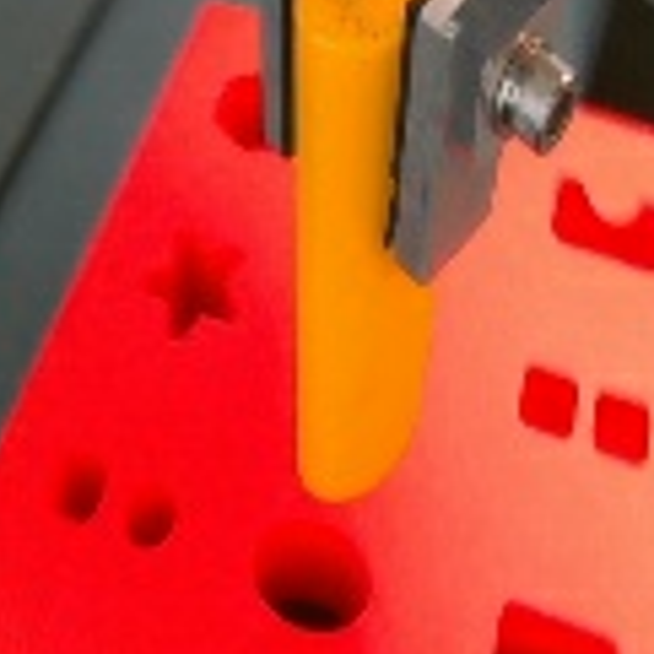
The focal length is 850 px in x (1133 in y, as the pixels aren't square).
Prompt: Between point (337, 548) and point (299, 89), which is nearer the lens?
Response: Should be point (299, 89).

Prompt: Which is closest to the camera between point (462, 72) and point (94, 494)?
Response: Point (462, 72), I think.

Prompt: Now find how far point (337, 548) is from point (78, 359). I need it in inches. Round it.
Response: 4 inches or so.

